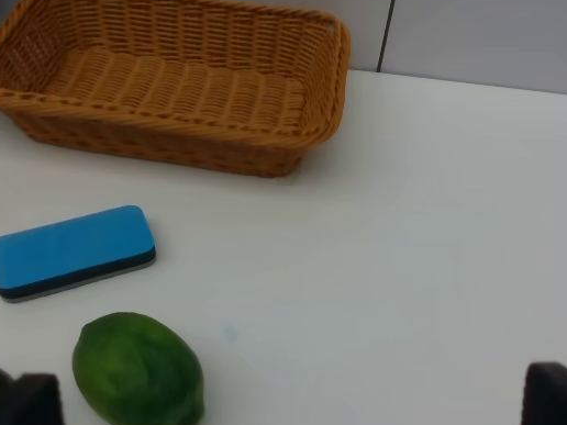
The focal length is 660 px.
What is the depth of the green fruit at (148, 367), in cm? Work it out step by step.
True size: about 5.9 cm
Edge pixels: (100, 415), (179, 337)
Apparent size = sqrt((179 - 100)^2 + (415 - 337)^2) = 111 px
Distance = focal length * true size / apparent size = 660 * 5.9 / 111 = 35.1 cm
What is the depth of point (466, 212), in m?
0.530
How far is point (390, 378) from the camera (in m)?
0.427
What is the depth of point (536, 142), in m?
0.592
